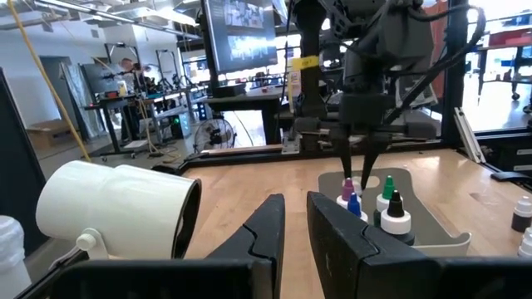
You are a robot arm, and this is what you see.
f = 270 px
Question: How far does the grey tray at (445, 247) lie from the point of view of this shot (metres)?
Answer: 0.247

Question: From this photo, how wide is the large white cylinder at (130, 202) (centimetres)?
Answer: 9.4

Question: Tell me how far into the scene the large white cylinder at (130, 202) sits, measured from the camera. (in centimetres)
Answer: 27.9

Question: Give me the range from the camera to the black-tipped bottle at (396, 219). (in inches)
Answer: 10.6

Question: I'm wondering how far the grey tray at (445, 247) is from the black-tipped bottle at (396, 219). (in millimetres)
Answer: 47

